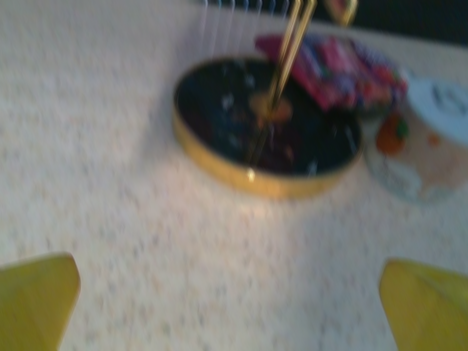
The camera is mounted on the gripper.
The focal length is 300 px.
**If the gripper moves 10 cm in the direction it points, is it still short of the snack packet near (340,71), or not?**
Yes

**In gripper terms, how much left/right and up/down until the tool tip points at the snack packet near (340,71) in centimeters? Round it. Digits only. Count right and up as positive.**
[10, 2]

